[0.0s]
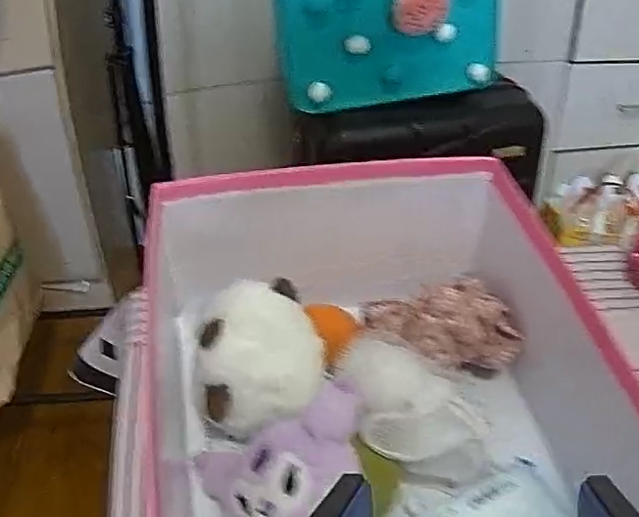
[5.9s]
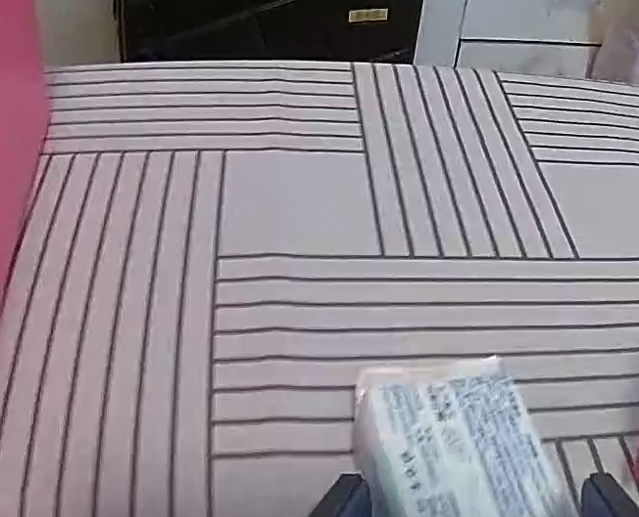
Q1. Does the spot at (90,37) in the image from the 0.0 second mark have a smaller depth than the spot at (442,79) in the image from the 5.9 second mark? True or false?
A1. false

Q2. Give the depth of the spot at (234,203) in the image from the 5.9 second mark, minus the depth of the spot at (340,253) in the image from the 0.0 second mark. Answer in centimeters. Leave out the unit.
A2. -19.0

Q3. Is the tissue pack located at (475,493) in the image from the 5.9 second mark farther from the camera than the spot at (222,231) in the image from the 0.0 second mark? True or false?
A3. false

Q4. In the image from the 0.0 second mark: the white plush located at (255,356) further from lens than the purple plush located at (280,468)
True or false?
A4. true

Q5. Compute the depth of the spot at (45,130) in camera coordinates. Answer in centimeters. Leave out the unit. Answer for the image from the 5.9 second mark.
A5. 28.7

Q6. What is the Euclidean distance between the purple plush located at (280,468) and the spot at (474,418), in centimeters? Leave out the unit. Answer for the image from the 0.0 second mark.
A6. 10.4

